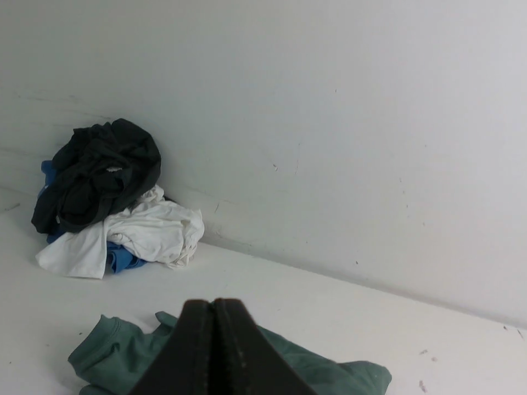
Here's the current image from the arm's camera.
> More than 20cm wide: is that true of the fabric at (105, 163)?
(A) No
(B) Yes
B
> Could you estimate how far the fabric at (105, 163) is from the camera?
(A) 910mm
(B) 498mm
A
